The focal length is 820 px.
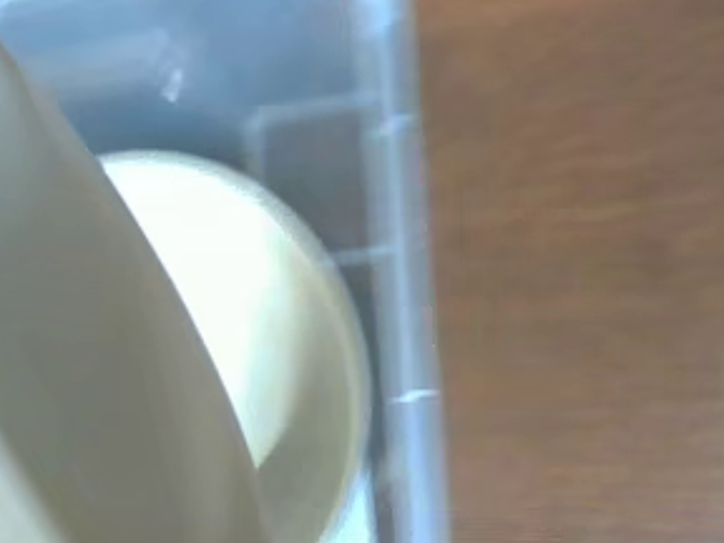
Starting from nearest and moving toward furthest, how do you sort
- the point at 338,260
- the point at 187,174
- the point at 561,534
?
the point at 187,174, the point at 561,534, the point at 338,260

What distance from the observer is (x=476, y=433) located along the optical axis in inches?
14.32

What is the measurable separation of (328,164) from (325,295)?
8.9 centimetres

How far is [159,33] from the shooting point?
1.004ft

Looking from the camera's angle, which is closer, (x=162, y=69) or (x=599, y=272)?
(x=162, y=69)

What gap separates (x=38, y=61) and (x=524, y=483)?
26.6 centimetres

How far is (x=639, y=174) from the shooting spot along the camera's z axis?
0.366 m

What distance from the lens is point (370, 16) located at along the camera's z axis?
0.249 meters

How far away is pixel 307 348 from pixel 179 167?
0.090 meters

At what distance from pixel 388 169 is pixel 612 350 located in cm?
16.2

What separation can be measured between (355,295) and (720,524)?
17.5 cm

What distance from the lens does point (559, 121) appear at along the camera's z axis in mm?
374

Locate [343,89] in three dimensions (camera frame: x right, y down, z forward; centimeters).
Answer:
(-1.0, -8.3, 38.0)

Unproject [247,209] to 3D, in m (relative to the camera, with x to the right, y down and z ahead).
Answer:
(-0.046, -0.024, 0.325)

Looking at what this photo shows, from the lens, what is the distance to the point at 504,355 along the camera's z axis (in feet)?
1.200

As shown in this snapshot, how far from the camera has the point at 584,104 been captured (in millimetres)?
373

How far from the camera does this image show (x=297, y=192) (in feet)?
1.268

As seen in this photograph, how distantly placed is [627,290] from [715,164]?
62mm

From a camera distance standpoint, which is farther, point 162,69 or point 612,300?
point 612,300

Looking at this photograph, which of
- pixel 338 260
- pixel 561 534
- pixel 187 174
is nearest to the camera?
pixel 187 174

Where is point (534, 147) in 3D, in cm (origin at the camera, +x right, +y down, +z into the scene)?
(7.4, -5.4, 37.5)

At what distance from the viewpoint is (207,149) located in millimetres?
396

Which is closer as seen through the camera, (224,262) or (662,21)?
(224,262)
